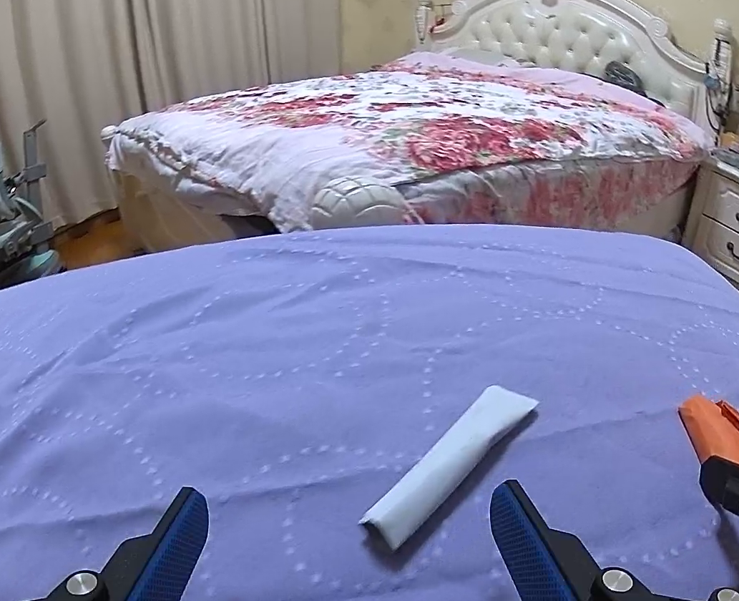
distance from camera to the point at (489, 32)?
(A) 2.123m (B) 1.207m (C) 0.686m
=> (A) 2.123m
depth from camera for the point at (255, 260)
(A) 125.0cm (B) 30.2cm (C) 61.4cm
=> (B) 30.2cm
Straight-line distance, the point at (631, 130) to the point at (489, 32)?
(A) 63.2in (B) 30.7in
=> (A) 63.2in
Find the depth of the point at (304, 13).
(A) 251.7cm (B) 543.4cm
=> (A) 251.7cm
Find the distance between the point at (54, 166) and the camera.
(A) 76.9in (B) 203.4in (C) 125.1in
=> (A) 76.9in
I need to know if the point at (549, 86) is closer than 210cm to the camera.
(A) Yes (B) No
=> (A) Yes
